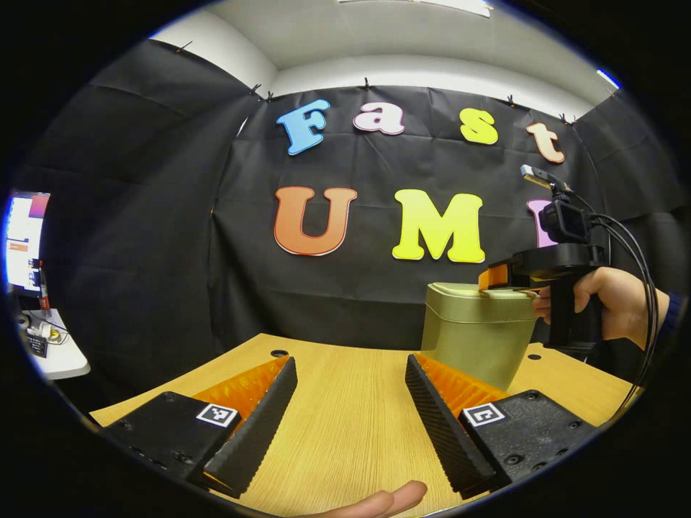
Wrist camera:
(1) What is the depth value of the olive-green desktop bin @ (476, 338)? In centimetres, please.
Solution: ~28.2 cm
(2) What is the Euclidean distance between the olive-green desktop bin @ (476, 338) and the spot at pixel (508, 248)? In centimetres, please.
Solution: ~58.0 cm
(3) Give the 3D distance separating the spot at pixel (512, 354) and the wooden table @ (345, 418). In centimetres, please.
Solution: ~31.5 cm
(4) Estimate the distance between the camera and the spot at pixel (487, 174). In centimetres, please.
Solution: ~72.7 cm
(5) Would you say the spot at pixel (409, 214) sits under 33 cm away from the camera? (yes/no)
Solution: no
